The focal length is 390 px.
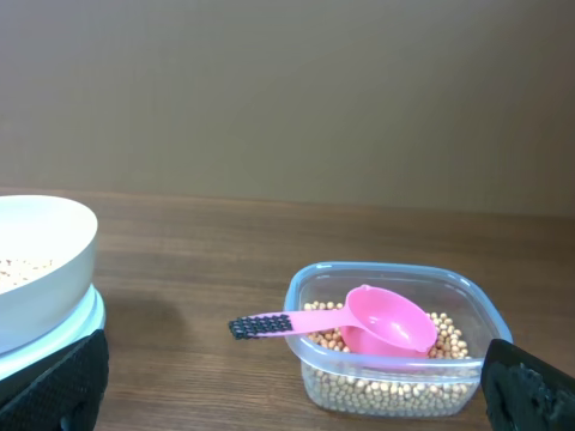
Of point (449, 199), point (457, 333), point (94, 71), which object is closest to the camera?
point (457, 333)

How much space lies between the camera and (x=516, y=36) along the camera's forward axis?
51.7 cm

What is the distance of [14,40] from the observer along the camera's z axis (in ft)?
1.792

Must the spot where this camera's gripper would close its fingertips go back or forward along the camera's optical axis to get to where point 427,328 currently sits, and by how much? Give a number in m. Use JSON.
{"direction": "forward", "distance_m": 0.204}

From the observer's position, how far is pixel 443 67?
538mm

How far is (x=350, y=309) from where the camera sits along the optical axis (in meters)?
0.287

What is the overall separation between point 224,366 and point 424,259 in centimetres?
29.3

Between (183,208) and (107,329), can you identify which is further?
(183,208)

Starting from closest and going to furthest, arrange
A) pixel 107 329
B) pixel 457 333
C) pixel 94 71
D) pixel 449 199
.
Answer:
pixel 457 333, pixel 107 329, pixel 94 71, pixel 449 199

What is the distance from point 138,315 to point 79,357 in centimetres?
31.8

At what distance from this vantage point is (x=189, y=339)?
35.3cm

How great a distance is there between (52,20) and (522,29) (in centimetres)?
64.0

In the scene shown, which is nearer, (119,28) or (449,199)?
(119,28)

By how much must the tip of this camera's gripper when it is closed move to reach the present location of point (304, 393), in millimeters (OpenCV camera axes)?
(12, 106, 211)

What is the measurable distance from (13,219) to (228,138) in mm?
309

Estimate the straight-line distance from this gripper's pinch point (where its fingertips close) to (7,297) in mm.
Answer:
233

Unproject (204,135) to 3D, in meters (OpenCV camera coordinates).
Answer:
(-0.127, -0.122, 0.596)

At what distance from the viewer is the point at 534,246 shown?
538 mm

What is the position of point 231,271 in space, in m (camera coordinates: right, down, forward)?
(-0.064, 0.065, 0.452)

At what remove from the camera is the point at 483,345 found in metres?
0.286

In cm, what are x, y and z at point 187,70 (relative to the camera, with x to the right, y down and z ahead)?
(-14.2, -20.7, 55.5)

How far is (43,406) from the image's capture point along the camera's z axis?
73mm

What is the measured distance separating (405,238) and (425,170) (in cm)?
13.4

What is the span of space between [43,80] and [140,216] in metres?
0.243

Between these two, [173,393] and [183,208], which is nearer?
[173,393]

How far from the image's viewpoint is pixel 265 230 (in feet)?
1.784

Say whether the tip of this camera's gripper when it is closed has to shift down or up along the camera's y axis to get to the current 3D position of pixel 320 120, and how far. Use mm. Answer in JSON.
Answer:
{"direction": "up", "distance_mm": 176}
